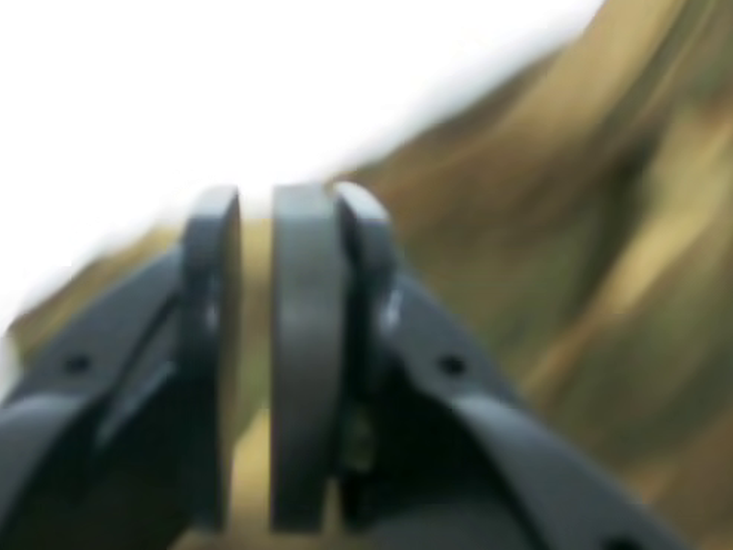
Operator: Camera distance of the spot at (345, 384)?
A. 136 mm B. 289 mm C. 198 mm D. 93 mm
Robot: D
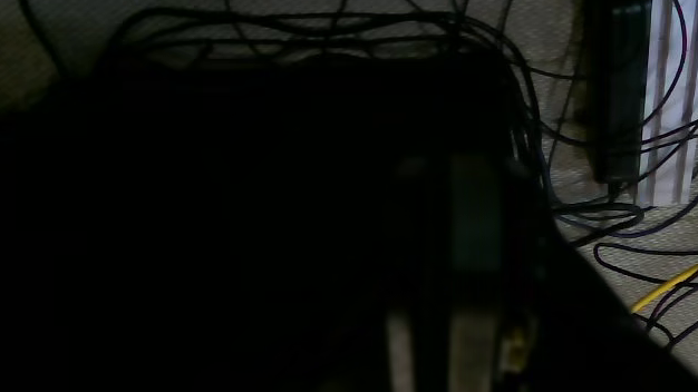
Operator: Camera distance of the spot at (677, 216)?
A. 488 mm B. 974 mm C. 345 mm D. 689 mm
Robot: D
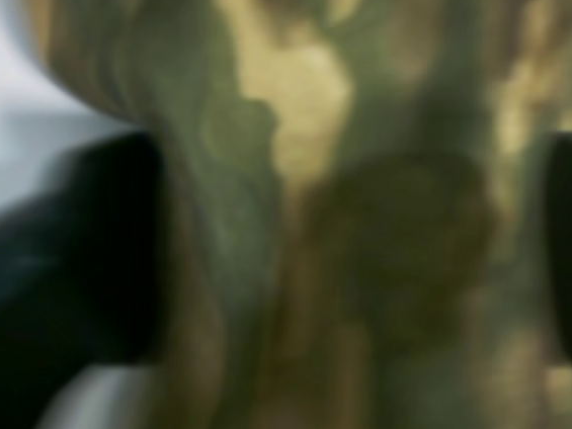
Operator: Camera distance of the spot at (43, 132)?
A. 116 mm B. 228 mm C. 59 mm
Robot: A
